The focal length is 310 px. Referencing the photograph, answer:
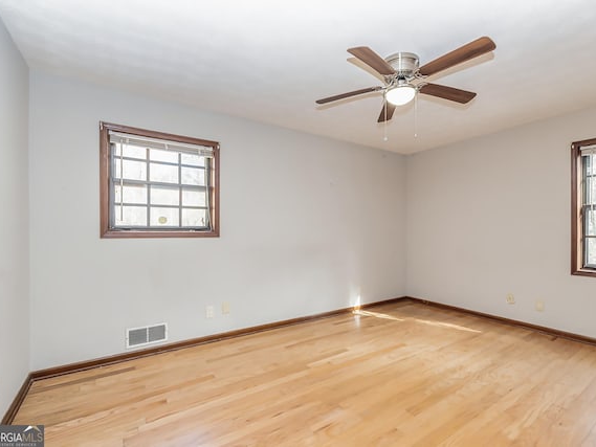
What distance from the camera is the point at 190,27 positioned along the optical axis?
201cm

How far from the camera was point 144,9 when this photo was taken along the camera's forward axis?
1.86 meters

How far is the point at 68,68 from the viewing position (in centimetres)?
258

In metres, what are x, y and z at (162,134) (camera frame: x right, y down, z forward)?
(-1.32, -0.88, 3.16)

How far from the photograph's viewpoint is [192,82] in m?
2.76

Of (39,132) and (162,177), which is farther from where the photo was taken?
(162,177)

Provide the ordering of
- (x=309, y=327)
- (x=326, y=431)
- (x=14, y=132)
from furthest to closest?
(x=309, y=327)
(x=14, y=132)
(x=326, y=431)

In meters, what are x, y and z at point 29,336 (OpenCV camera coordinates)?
(-2.12, 0.90, 2.61)

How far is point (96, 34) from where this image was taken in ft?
6.90

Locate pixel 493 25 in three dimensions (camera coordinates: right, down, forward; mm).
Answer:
(1221, -1231, 1896)

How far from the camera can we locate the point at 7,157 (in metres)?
2.12

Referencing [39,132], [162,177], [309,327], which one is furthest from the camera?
[309,327]

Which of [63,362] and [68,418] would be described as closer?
[68,418]

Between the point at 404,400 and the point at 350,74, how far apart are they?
8.25 ft

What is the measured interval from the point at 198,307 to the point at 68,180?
5.39 feet

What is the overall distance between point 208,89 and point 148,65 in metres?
0.53

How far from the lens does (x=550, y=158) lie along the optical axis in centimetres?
348

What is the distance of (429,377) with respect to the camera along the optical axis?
8.29ft

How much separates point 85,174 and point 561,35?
12.3 ft

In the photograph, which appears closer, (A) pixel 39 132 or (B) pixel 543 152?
(A) pixel 39 132

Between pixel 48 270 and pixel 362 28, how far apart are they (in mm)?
3026

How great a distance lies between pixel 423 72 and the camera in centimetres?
199

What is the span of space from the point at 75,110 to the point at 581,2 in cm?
366
